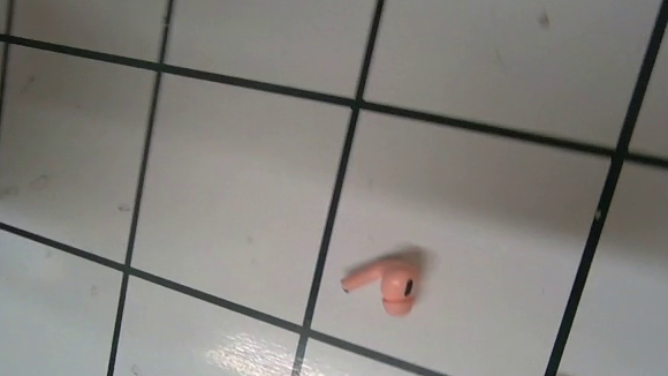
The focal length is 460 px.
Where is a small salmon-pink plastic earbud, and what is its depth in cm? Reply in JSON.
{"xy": [396, 273], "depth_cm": 17.9}
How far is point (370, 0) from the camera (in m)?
0.182
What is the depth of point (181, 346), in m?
0.222
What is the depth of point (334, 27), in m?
0.187
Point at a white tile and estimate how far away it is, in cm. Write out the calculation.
Pixel: (530, 45)
Edge pixels: (386, 5), (642, 54)
Size in pixels = sqrt((642 - 386)^2 + (54 - 5)^2) = 261 px
Real size: about 9.4 cm
Distance from the camera = focal length * real size / size in pixels = 460 * 9.4 / 261 = 16.6 cm
